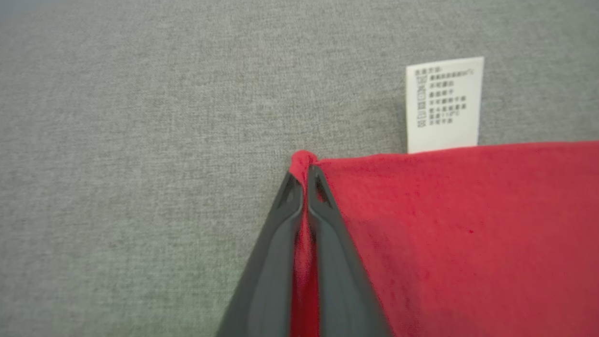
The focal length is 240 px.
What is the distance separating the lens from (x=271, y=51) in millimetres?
115

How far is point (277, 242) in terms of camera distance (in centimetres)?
6.9

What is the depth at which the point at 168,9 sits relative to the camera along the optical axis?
135mm

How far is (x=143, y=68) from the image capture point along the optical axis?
0.118m

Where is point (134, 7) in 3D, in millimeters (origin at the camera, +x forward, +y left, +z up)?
(140, 105, 102)

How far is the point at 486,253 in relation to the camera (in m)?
0.081

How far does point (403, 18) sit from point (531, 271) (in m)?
0.122

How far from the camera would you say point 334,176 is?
9.5cm

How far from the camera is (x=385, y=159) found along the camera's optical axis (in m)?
0.094

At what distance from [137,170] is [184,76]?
5.1 centimetres

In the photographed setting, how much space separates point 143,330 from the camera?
8.1cm

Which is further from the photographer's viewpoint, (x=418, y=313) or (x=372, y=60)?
(x=372, y=60)

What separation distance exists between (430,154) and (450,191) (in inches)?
0.62

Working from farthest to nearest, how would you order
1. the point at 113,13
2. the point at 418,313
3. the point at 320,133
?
the point at 113,13 → the point at 320,133 → the point at 418,313

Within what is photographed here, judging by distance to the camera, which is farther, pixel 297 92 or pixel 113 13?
pixel 113 13

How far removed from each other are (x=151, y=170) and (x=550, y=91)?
176 millimetres

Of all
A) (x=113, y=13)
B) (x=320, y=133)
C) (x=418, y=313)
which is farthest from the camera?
(x=113, y=13)

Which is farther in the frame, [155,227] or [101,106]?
[101,106]

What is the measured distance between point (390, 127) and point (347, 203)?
0.118 ft

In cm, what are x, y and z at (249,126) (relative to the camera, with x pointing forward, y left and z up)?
(10.1, 2.2, 1.8)

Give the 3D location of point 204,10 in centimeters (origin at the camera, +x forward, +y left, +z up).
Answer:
(13.1, 5.6, 9.2)

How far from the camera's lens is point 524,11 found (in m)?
0.114

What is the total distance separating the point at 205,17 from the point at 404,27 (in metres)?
0.108
